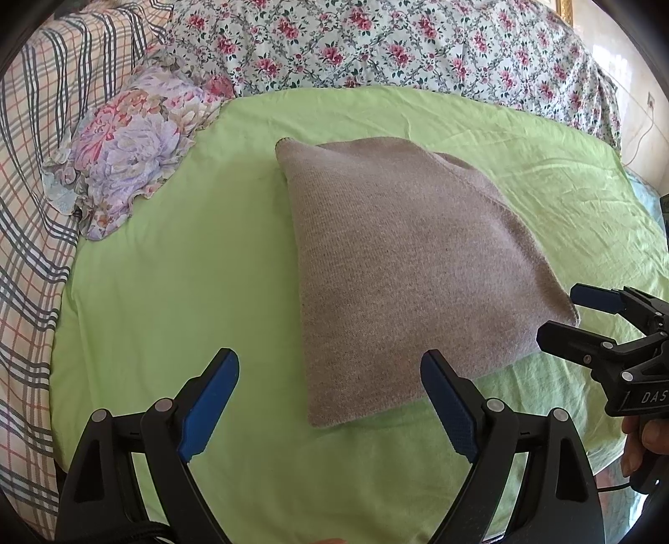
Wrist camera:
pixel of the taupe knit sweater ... column 402, row 268
